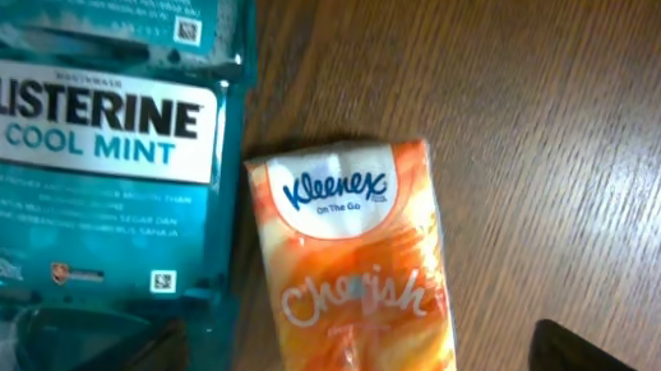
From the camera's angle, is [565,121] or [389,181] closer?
[389,181]

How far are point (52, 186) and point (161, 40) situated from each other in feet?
0.15

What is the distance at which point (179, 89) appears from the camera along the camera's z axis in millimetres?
107

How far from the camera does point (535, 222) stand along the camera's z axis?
144 millimetres

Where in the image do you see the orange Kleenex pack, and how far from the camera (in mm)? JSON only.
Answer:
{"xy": [354, 267], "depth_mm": 116}

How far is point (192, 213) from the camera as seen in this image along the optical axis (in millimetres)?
114

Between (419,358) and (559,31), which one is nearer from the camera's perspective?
(419,358)

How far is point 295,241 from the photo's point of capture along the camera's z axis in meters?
0.12

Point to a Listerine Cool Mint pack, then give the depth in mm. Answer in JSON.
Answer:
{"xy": [92, 152], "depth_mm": 106}

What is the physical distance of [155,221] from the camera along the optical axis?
111 mm

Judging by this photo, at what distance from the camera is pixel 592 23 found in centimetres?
13.8

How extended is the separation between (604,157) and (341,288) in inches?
4.14

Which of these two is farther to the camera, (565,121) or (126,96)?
(565,121)

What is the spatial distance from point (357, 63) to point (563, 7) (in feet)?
0.24

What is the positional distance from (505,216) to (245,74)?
0.325 feet

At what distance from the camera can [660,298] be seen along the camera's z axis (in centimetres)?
14.5

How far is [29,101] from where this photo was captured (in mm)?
106

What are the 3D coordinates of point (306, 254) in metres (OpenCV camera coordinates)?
(-0.006, 0.019, 0.117)

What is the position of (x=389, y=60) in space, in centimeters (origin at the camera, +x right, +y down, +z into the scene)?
(2.0, -4.2, 13.9)
